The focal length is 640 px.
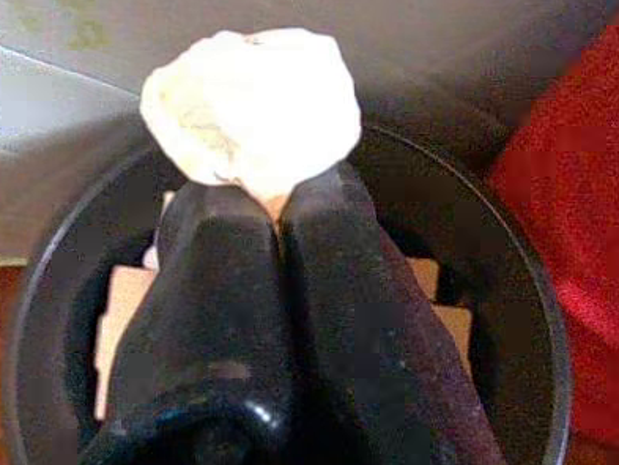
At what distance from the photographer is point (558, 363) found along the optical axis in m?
0.31

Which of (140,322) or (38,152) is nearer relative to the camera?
(140,322)

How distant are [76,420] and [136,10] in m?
0.24

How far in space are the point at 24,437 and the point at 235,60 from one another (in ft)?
0.95

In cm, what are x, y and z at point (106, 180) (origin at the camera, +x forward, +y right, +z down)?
(32.6, -10.7, -2.7)

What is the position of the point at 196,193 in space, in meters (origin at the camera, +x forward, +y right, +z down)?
(0.083, -0.015, -0.005)

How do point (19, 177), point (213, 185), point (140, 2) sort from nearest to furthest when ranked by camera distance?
point (213, 185)
point (140, 2)
point (19, 177)

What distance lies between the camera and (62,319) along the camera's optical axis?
0.35 m

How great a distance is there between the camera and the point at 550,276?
12.64 inches

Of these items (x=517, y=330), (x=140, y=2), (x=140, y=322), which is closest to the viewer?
(x=140, y=322)

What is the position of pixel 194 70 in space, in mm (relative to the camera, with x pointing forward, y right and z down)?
(83, -15, -21)

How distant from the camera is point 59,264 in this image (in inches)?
13.24

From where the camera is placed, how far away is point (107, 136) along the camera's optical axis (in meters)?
0.36

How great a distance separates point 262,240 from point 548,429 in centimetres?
28.3

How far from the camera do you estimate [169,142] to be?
85mm

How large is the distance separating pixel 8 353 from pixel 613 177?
0.29 meters

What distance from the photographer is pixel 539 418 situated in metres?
0.32

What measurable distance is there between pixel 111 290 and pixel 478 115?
0.25 meters

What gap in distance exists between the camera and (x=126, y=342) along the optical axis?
6.3 cm

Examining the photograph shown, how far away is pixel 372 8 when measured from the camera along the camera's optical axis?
28.3cm

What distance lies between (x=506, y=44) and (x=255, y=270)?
0.29 meters

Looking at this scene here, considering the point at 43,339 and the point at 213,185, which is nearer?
the point at 213,185

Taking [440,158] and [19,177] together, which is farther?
[19,177]
